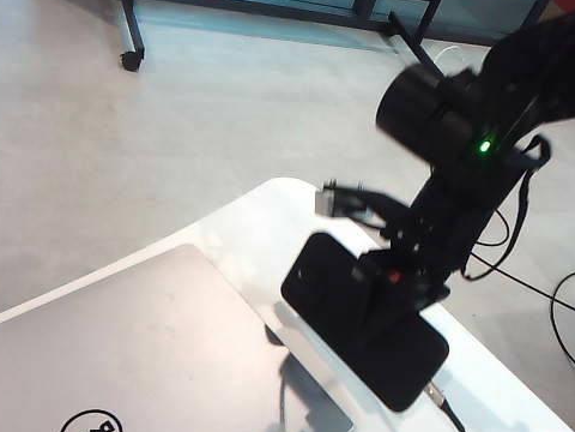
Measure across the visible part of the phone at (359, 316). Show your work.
Real span ~ 15.7 cm
Edge pixels: (298, 255), (426, 383)
Span in the image = sqrt((426 - 298)**2 + (383 - 255)**2) = 181 px
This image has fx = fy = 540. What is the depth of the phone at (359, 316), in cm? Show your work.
Distance = focal length * real span / span in the image = 540 * 15.7 / 181 = 46.8 cm
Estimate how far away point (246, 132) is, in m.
1.818
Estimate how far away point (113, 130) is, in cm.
161.4
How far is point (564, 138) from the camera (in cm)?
253.4
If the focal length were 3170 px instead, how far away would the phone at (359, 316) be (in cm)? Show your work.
Distance = focal length * real span / span in the image = 3170 * 15.7 / 181 = 275.0 cm
